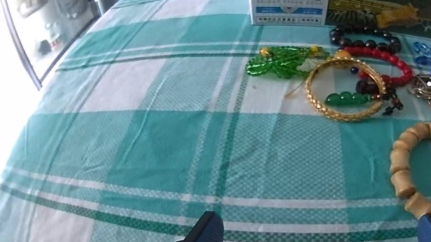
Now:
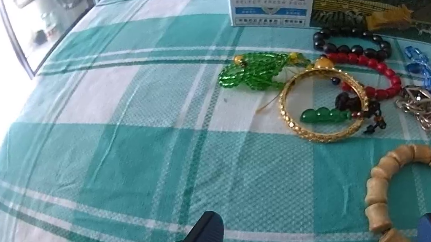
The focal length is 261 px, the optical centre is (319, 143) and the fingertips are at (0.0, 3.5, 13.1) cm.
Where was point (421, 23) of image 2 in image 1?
[426, 21]
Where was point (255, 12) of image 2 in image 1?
[274, 12]
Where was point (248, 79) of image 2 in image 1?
[276, 68]
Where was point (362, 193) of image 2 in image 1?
[386, 164]
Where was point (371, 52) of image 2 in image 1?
[383, 46]
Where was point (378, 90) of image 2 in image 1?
[392, 78]
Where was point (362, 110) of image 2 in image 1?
[380, 93]
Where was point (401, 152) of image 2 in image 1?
[418, 128]
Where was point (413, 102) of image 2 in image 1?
[425, 87]
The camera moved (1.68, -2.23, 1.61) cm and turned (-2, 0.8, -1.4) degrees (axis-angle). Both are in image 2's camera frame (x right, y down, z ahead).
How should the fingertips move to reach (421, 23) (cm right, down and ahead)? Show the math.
In image 1: (426, 21)
Lens distortion: too large to triangulate
Depth by eye: about 26.8 cm
Right of the camera: about 12.0 cm
Down from the camera: about -14.2 cm
Offset = (right, down, depth) - fingertips = (12.0, -14.2, 26.8) - (0.0, 3.5, 13.1) = (12.0, -17.7, 13.7) cm
Between the fingers? no
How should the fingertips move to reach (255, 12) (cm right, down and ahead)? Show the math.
In image 1: (274, 12)
Lens distortion: too large to triangulate
Depth by eye: about 24.5 cm
Right of the camera: about -6.7 cm
Down from the camera: about -13.8 cm
Offset = (right, down, depth) - fingertips = (-6.7, -13.8, 24.5) - (0.0, 3.5, 13.1) = (-6.7, -17.3, 11.4) cm
Between the fingers? no
